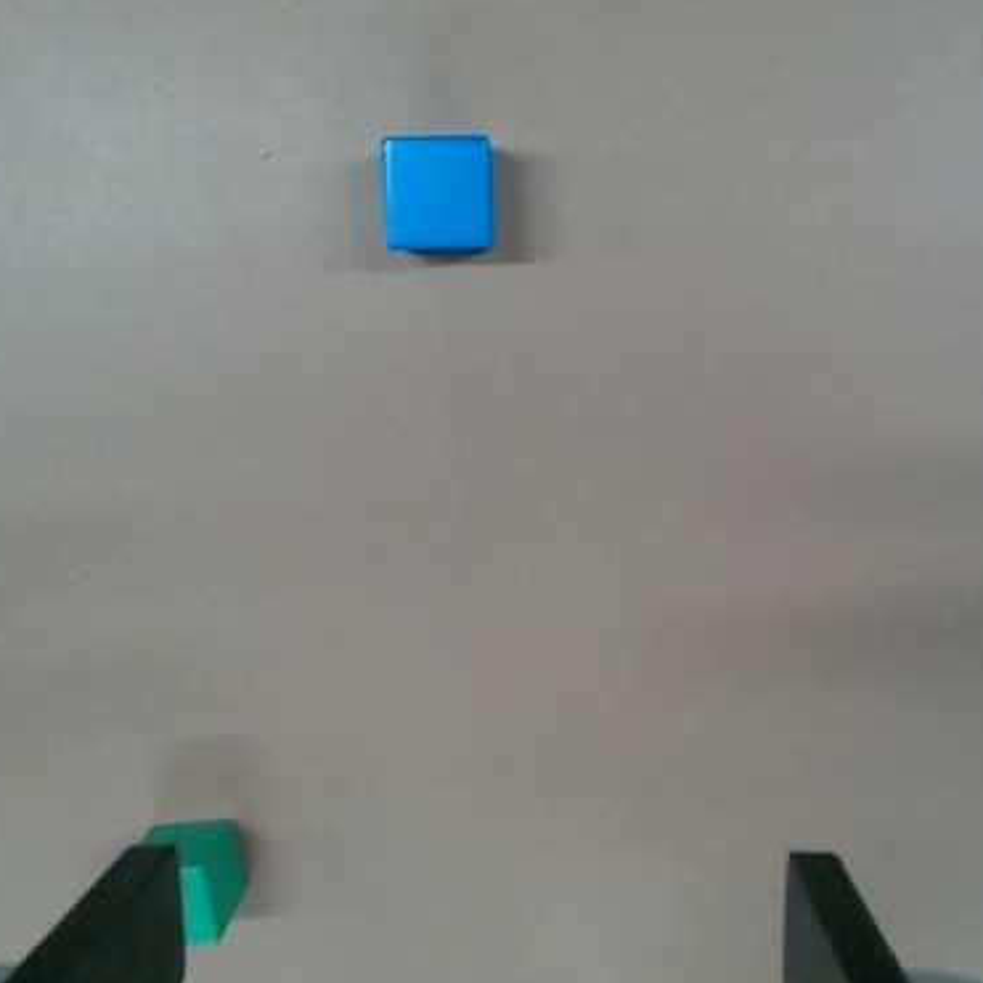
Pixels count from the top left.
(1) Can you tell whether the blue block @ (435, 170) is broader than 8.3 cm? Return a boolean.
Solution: false
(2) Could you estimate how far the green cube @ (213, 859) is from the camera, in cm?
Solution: 56 cm
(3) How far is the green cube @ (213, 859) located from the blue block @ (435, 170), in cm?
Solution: 39 cm
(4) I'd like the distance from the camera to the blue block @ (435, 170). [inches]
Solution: 18 in
